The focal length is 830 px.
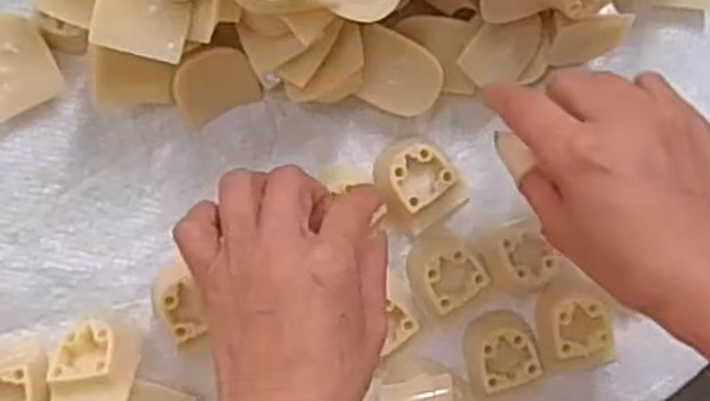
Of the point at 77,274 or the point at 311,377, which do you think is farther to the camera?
the point at 77,274

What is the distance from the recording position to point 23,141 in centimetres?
42.8

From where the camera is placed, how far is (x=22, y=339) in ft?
1.406

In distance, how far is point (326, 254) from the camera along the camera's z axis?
334 mm

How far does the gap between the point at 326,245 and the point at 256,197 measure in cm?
4.3

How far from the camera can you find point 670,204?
0.310 metres

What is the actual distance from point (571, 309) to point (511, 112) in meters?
0.138

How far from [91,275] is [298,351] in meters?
0.151

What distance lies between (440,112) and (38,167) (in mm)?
205

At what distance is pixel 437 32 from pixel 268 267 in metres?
0.151

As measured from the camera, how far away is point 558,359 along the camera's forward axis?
0.434 metres

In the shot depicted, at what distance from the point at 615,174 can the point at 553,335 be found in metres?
0.141

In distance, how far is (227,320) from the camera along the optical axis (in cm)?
35.1

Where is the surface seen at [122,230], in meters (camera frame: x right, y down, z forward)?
(-0.116, 0.014, 0.430)

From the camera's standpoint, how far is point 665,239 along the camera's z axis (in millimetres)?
310

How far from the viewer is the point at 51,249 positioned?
1.401 ft

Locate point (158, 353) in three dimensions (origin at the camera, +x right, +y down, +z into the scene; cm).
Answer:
(-9.7, 7.5, 43.3)

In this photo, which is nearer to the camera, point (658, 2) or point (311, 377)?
point (311, 377)

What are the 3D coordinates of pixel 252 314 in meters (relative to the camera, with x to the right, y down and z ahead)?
(-0.040, 0.044, 0.339)

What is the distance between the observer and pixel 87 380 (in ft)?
1.306
